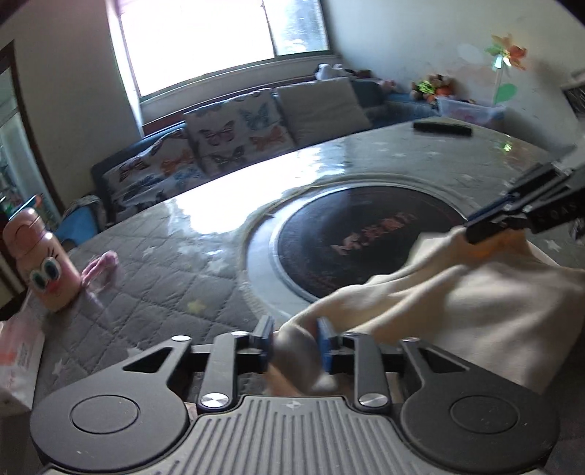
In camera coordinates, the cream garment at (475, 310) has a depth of 0.14m.
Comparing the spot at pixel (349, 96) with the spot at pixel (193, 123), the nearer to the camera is the spot at pixel (193, 123).
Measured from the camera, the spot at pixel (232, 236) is 0.32m away.
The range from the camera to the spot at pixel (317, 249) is 0.27m.
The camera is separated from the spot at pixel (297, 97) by 1.62m.
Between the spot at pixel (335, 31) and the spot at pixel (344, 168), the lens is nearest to the spot at pixel (344, 168).
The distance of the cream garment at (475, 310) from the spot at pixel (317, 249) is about 0.16m.
